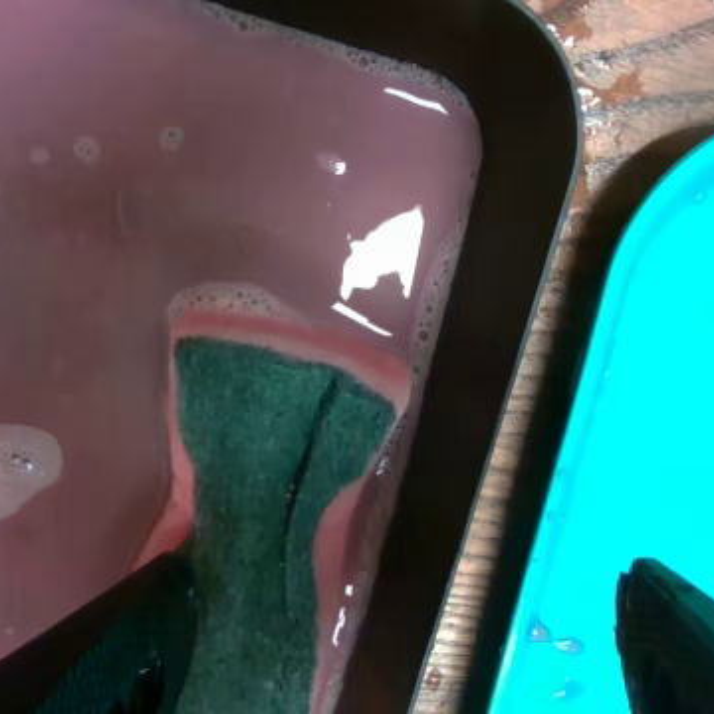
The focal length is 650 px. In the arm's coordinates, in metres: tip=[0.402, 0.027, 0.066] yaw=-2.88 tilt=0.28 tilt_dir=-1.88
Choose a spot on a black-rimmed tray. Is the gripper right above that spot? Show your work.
Black-rimmed tray: at (512, 298)
Going straight down, the gripper lands at: (362, 433)
Error right in the picture ≈ 0.028 m
Error up in the picture ≈ 0.037 m
Picture right, in the arm's axes = (cos(yaw), sin(yaw)) = (cos(-2.88), sin(-2.88)) = (-0.966, -0.259)
Picture up, in the arm's axes = (-sin(yaw), cos(yaw)) = (0.259, -0.966)
Move = error right × picture right + error up × picture up = 0.028 × (-0.966, -0.259) + 0.037 × (0.259, -0.966) = (-0.017, -0.043) m
Target = tip + move = (0.402, 0.027) + (-0.017, -0.043) = (0.385, -0.016) m
Distance to move = √((-0.017)² + (-0.043)²) = 0.046 m
Lined up (within 0.02 m)? 0.046 ≥ 0.02, so no
